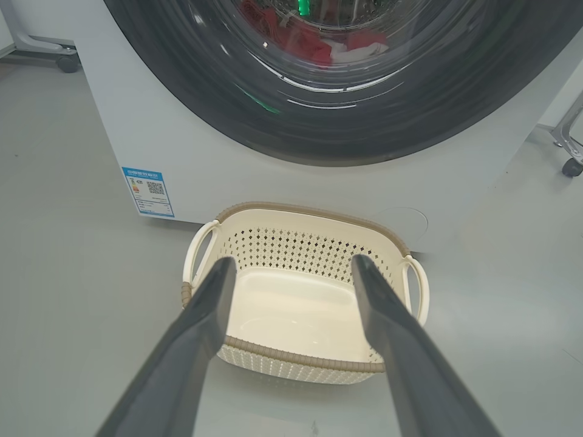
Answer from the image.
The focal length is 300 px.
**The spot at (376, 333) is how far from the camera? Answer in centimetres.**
The depth is 7.9 cm.

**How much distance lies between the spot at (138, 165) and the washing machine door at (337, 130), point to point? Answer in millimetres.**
~305 mm

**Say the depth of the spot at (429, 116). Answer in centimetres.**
That's 32.2 cm.

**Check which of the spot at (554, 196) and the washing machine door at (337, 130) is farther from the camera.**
It would be the spot at (554, 196).

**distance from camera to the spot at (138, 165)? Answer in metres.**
The depth is 0.453 m.

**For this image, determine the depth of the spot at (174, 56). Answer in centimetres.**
I'd estimate 31.0 cm.

